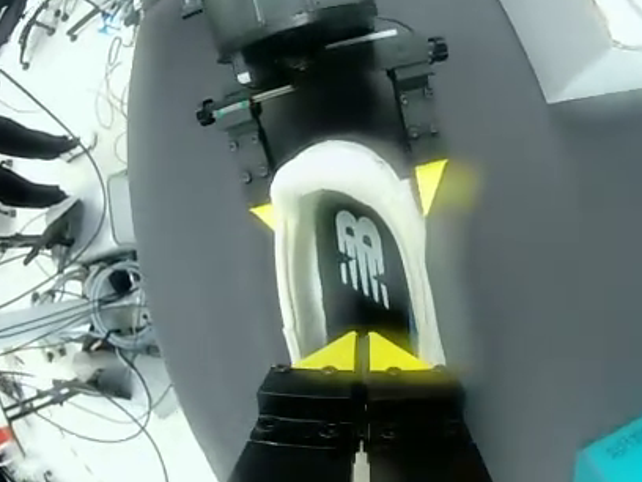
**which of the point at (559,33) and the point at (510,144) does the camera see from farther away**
the point at (510,144)

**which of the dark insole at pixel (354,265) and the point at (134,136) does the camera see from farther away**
the point at (134,136)

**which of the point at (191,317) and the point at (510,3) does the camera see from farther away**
the point at (191,317)

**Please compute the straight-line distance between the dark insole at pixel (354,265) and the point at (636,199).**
24.2 cm

